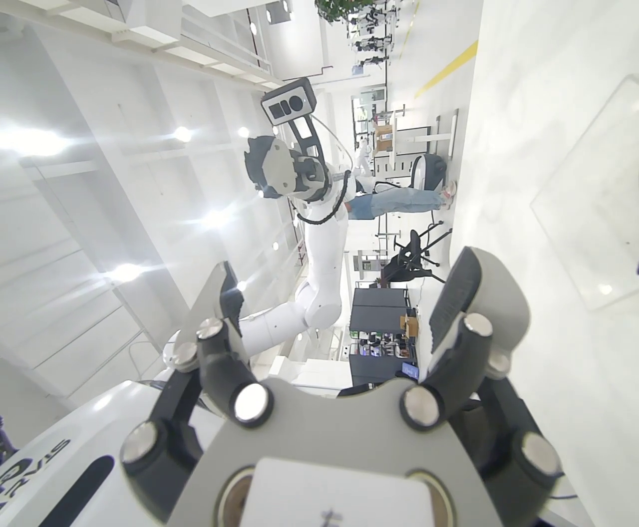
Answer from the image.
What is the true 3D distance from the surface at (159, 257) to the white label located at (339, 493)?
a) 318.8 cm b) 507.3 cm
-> b)
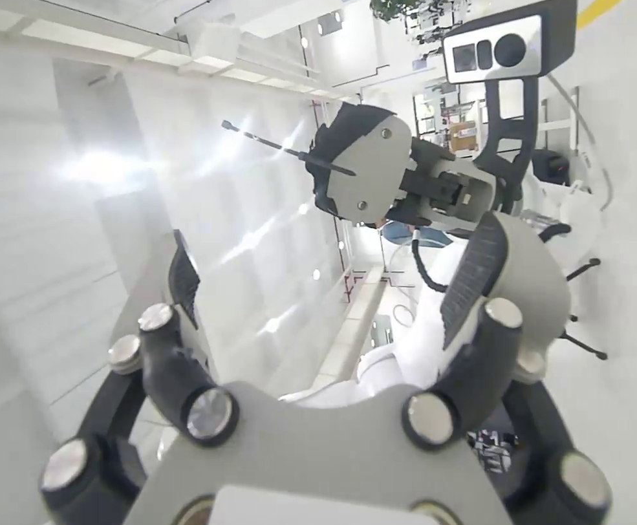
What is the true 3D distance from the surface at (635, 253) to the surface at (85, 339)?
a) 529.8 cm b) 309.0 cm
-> a)
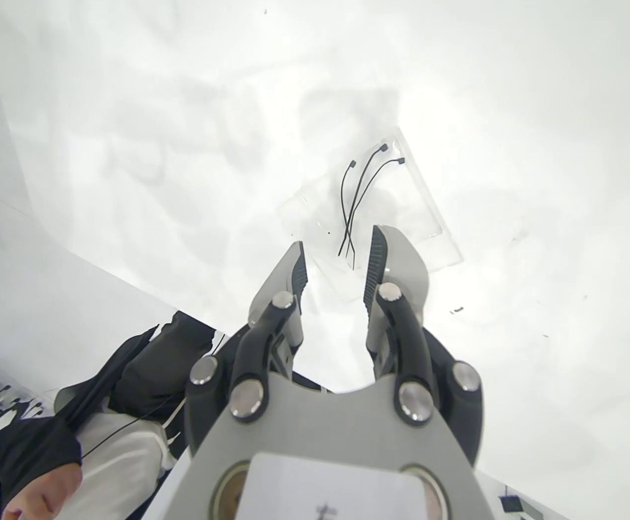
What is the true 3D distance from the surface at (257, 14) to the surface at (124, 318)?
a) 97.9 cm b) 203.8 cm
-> b)
